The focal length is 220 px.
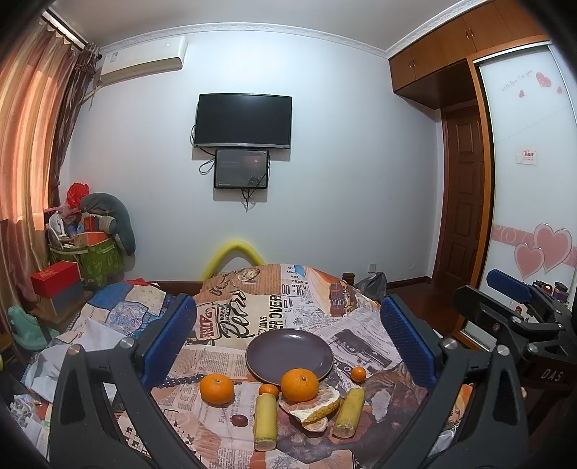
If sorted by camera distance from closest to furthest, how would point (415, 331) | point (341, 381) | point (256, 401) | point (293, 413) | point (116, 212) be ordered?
point (415, 331)
point (293, 413)
point (256, 401)
point (341, 381)
point (116, 212)

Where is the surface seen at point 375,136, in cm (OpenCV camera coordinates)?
(79.5, -88.4, 178.7)

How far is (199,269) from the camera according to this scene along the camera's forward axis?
166.2 cm

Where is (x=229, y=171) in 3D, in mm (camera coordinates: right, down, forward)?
(-425, -439, 1513)

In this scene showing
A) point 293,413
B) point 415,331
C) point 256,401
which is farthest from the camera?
point 256,401

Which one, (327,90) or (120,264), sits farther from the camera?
(327,90)

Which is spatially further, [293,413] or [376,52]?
[376,52]

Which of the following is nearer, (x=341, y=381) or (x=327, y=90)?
(x=341, y=381)

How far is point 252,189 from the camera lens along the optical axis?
165.0 cm

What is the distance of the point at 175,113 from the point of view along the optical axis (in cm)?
140.2

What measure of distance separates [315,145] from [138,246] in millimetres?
1669

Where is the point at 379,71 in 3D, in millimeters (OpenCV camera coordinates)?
(916, -1632, 1671)

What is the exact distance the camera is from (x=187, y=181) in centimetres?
152.9

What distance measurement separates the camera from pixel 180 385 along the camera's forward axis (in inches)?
12.44

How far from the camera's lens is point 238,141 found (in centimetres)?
149.2

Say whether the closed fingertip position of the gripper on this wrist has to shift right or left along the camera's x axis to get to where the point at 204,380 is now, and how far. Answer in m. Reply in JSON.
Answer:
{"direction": "left", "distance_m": 0.147}

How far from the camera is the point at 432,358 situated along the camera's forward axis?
0.207 feet

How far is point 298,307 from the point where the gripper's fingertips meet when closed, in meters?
0.639

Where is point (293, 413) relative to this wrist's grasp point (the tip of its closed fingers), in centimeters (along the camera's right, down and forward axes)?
(0.6, 24.6, 13.0)

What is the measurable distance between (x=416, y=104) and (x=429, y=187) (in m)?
0.929

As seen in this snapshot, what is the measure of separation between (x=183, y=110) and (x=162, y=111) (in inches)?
7.48

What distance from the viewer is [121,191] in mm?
1401

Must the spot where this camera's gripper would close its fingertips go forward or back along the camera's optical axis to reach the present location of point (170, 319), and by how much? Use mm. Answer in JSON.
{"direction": "back", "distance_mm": 44}

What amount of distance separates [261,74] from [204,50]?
591mm

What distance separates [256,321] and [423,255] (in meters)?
2.246

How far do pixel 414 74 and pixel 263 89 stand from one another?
1.366 meters

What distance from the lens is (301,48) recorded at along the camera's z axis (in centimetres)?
148.6
